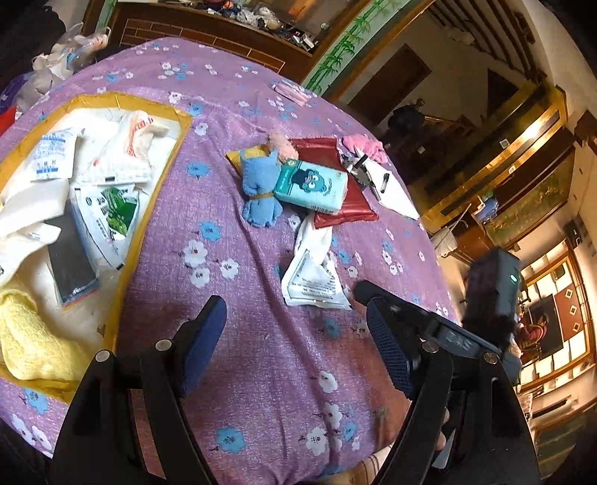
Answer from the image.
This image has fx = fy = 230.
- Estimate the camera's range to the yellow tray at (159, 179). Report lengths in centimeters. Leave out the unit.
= 15.5
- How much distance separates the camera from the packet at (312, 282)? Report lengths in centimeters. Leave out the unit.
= 23.5
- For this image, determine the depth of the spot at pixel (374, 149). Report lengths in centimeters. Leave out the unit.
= 56.1
